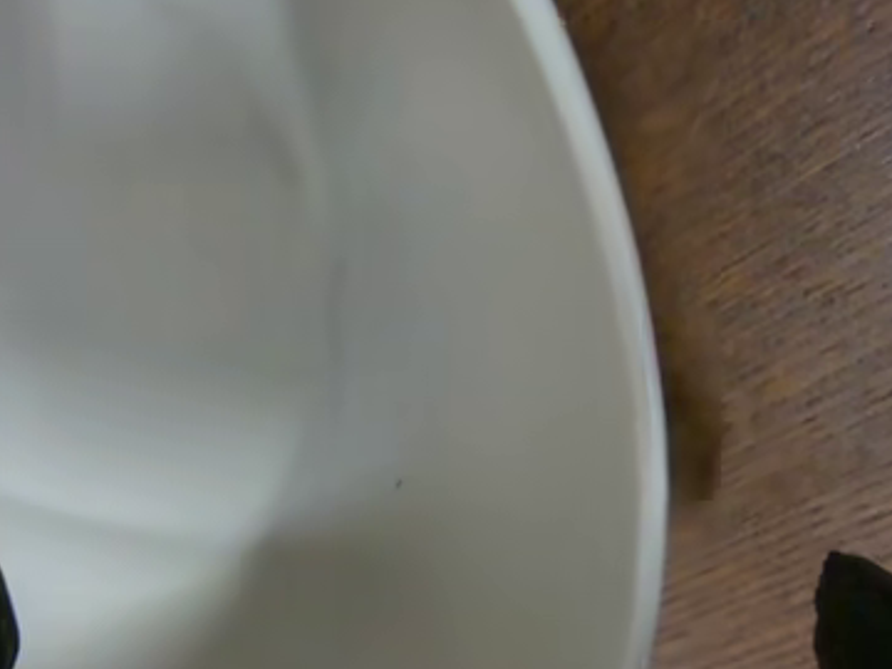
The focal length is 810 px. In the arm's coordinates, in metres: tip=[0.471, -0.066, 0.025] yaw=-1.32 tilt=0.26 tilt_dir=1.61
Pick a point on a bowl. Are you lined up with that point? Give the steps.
Bowl: pixel (107, 239)
Going straight down, the gripper lands at: (447, 469)
Error right in the picture ≈ -0.055 m
Error up in the picture ≈ 0.032 m
Picture right, in the arm's axes = (cos(yaw), sin(yaw)) = (cos(-1.32), sin(-1.32)) = (0.248, -0.969)
Picture up, in the arm's axes = (-sin(yaw), cos(yaw)) = (0.969, 0.248)
Move = error right × picture right + error up × picture up = -0.055 × (0.248, -0.969) + 0.032 × (0.969, 0.248) = (0.017, 0.061) m
Target = tip + move = (0.471, -0.066) + (0.017, 0.061) = (0.488, -0.005) m
Length of the move = √(0.017² + 0.061²) = 0.063 m
Lined up (within 0.02 m)? 0.063 ≥ 0.02, so no
